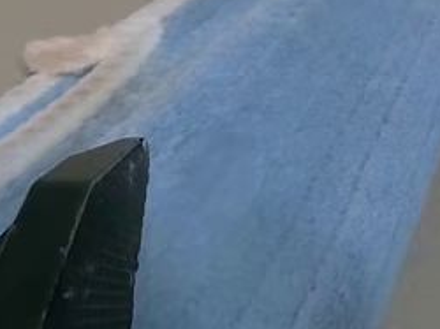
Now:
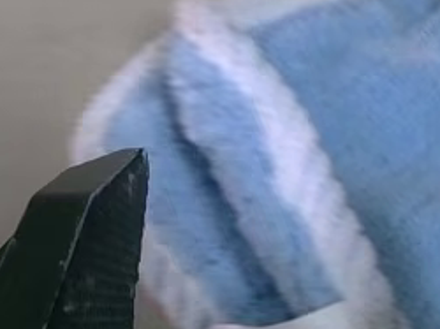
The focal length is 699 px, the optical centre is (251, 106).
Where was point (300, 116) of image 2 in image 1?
hidden
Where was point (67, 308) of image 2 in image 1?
on the gripper
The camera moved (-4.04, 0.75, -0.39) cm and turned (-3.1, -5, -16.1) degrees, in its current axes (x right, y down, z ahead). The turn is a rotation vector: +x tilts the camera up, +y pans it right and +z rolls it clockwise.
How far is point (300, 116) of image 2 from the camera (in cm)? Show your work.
Match in image 1: hidden, so can't triangulate
Depth by eye ≈ 13.3 cm
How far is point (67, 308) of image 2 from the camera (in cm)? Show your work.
Match in image 1: it moves with the camera, so can't triangulate
Depth by eye ≈ 6.8 cm
